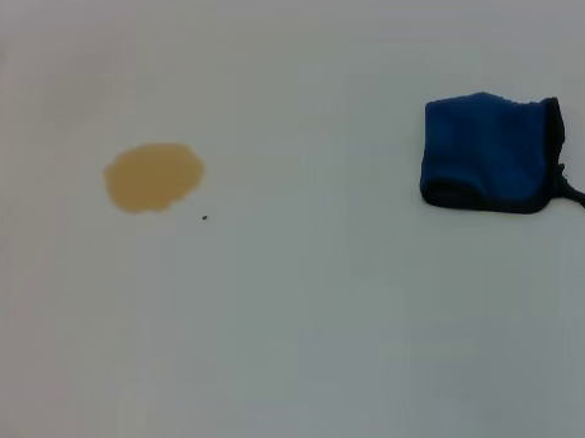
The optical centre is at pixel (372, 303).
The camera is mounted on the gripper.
Q1. What is the 3D position of the rag relative to the camera, given as x, y, z in meters with axes x right, y down, z forward?
A1. (0.094, -0.118, 0.612)

Q2. How is the stain positioned relative to the camera? Give its x, y, z in meters, where the axes are x right, y down, z forward.
A2. (-0.174, -0.101, 0.620)

